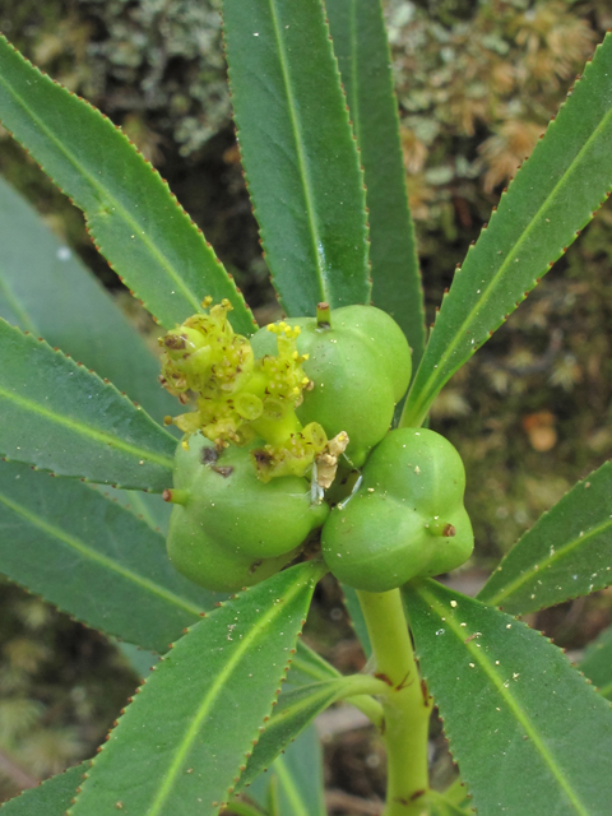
- the three-lobed fruit seen at (402, 515) est. width: 1.2 cm
- the yellow-green flower cluster real width: 1.2 cm
